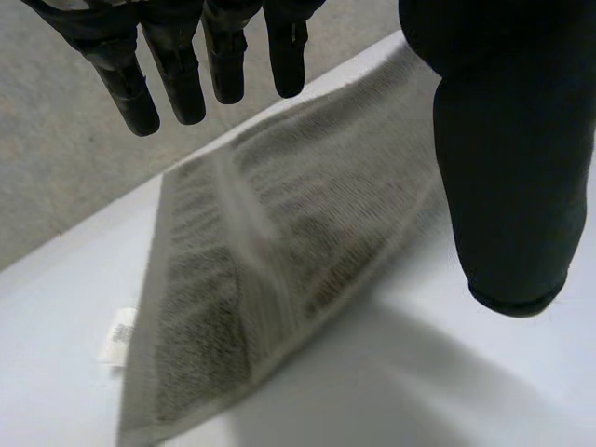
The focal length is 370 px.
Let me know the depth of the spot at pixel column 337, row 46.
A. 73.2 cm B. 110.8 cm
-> A
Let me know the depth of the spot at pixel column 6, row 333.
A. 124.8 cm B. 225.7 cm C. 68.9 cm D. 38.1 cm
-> D
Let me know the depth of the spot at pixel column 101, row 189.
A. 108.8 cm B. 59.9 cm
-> B
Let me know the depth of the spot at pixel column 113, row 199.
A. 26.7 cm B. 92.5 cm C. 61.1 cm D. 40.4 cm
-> C
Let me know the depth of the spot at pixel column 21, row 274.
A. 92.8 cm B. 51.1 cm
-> B
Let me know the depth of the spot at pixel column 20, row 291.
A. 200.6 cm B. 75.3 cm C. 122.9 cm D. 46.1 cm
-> D
